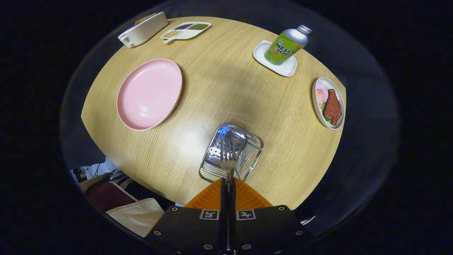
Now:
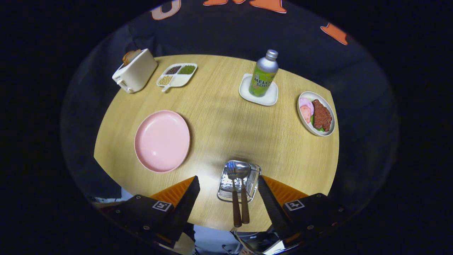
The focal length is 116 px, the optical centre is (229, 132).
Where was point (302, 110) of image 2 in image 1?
[316, 93]
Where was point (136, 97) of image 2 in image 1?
[135, 51]
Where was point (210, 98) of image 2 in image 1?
[218, 53]
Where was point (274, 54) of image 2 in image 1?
[308, 29]
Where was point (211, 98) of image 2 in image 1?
[218, 52]
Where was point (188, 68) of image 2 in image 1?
[200, 25]
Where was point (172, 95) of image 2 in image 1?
[174, 46]
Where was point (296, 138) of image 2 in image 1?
[303, 119]
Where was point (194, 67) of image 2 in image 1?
[207, 25]
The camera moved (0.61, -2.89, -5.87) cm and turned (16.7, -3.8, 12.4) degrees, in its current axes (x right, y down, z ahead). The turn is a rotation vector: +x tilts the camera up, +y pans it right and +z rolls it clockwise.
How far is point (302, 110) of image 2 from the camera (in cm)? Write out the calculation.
In image 1: (316, 93)
Lens distortion: too large to triangulate
Depth by eye ≈ 33.4 cm
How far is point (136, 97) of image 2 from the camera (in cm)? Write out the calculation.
In image 1: (135, 51)
Lens distortion: too large to triangulate
Depth by eye ≈ 36.5 cm
